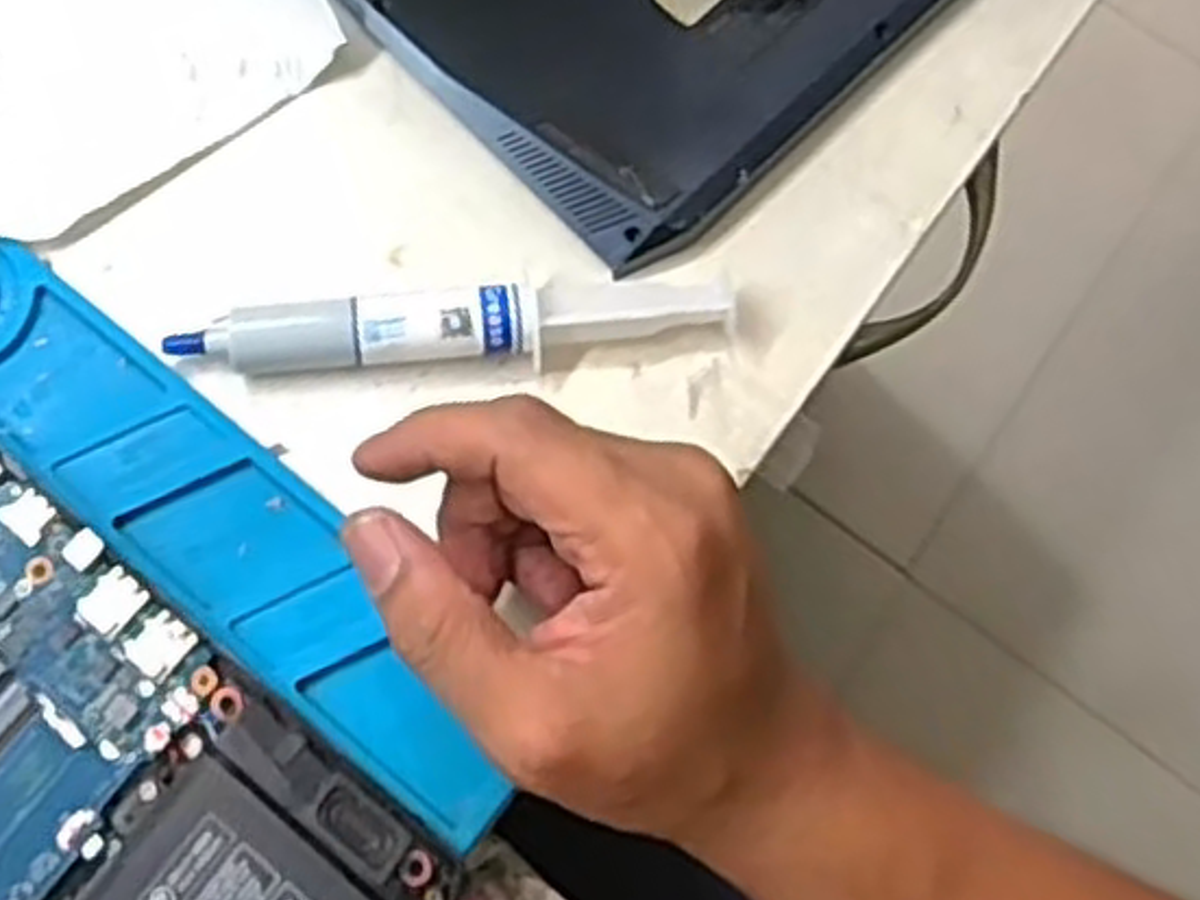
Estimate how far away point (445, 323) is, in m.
0.40
